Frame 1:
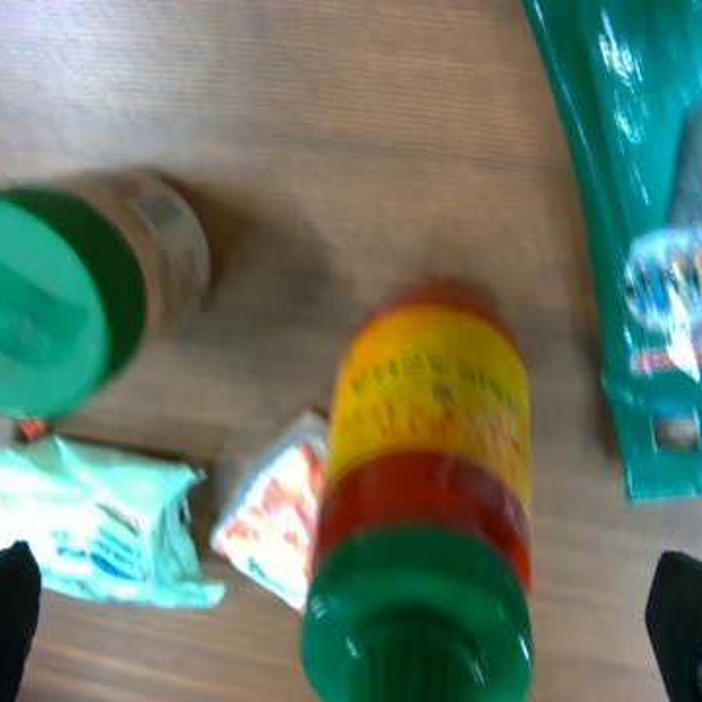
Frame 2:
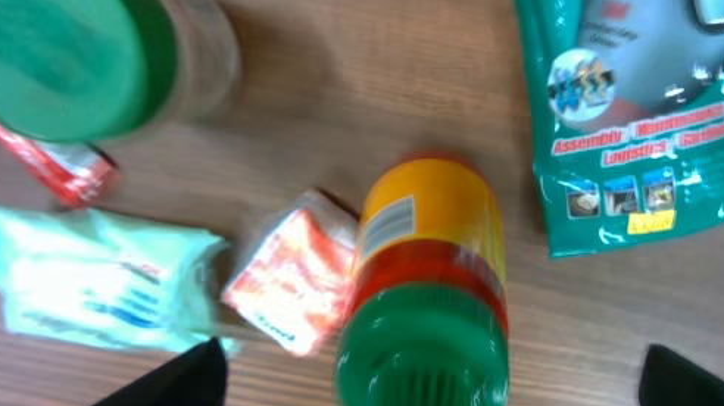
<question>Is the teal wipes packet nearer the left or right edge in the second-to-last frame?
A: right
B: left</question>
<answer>B</answer>
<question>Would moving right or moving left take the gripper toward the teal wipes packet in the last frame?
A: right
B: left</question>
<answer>A</answer>
